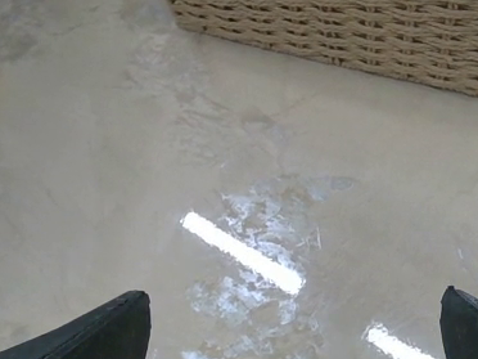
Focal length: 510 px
Q: lateral offset of the basket at pixel column 429, row 22 from the end effector's fingertips. Answer in a sentence.
A: Laterally, the basket at pixel column 429, row 22 lies away from the gripper tips by 4.0 in right.
Q: How far in front of the tool tip does the basket at pixel column 429, row 22 sit along the tool axis, ignoring sideways offset? Answer in a sentence.
A: Ignoring sideways offset, the basket at pixel column 429, row 22 is ahead of the fingertips along the approach axis by 11.5 in.
